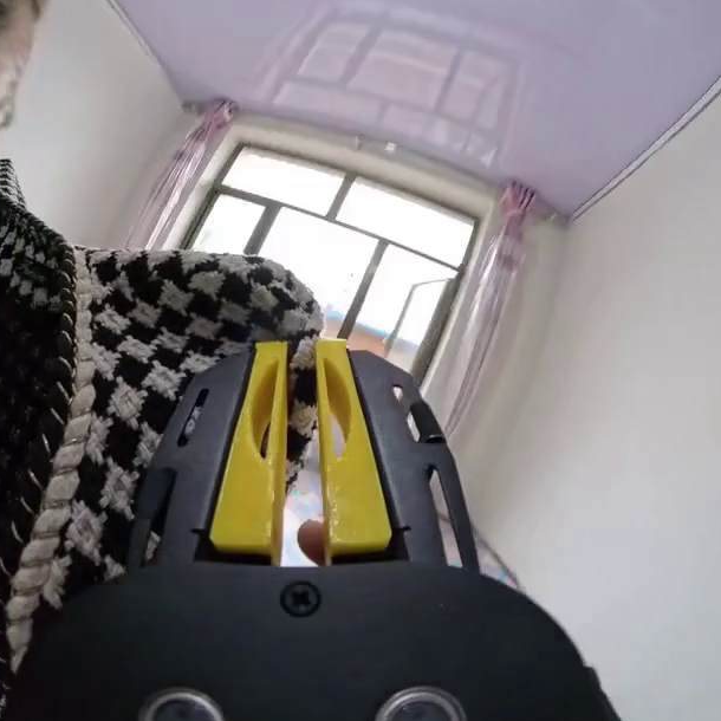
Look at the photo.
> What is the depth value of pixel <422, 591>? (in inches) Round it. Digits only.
2
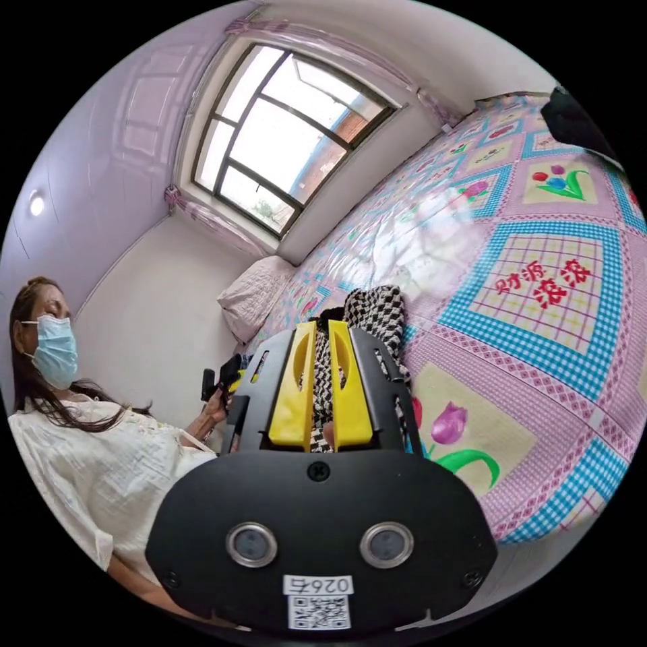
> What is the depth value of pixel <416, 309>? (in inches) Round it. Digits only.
13
